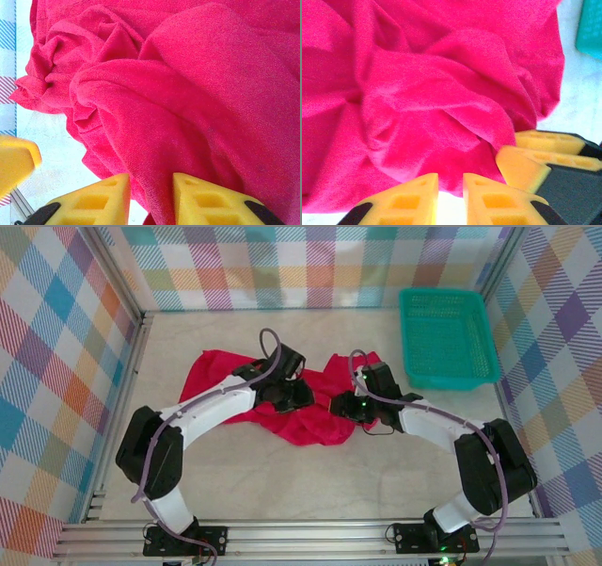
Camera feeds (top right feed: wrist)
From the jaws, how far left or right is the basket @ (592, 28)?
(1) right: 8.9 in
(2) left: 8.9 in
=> (1)
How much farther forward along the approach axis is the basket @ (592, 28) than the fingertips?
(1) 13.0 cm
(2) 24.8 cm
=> (2)
